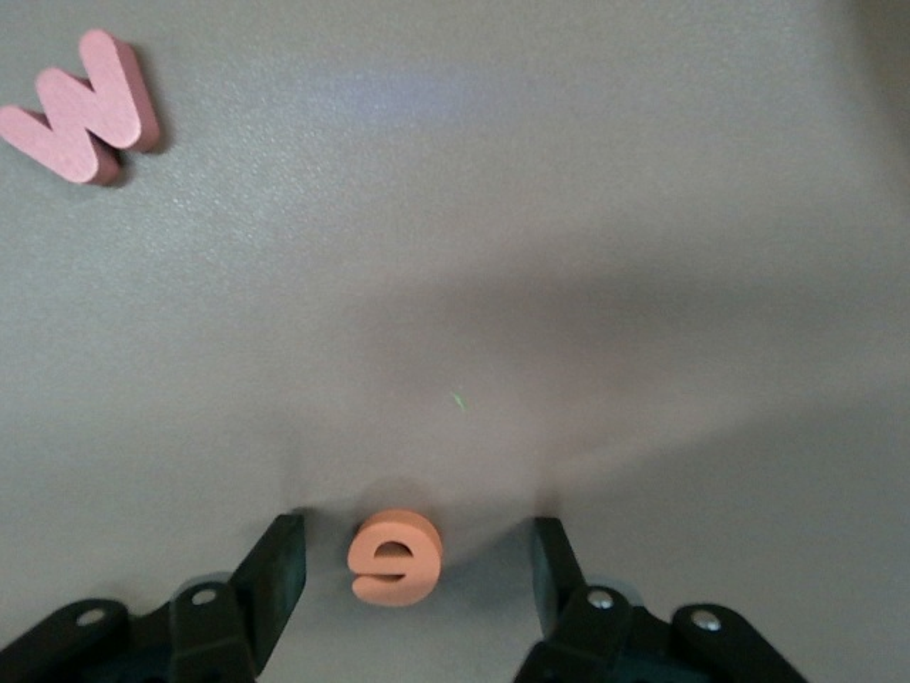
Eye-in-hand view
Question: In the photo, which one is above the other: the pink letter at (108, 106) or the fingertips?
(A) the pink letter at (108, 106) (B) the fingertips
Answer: (A)

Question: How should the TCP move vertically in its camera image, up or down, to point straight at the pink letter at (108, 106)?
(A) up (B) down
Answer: (A)

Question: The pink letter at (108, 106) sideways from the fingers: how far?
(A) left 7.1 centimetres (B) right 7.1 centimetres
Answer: (A)

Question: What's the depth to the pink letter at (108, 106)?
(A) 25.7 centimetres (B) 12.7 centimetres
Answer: (B)

